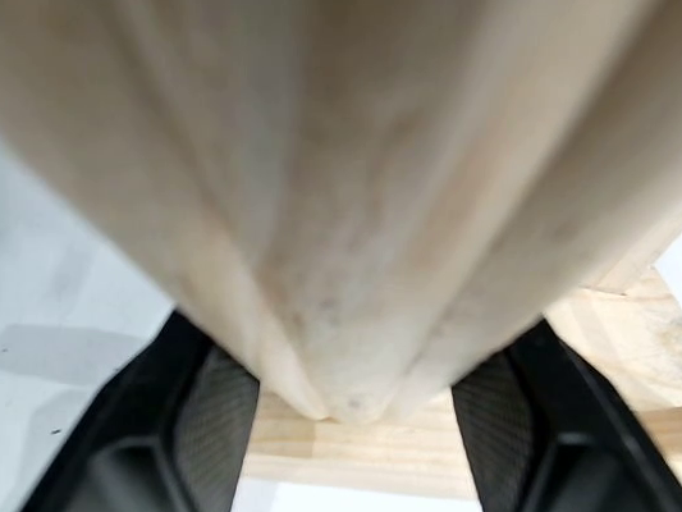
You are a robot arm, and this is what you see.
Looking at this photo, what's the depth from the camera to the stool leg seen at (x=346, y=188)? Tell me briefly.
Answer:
I'd estimate 48 mm.
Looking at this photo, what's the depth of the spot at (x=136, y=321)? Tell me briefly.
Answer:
I'd estimate 170 mm.
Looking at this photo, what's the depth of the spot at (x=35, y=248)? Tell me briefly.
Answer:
I'd estimate 185 mm.
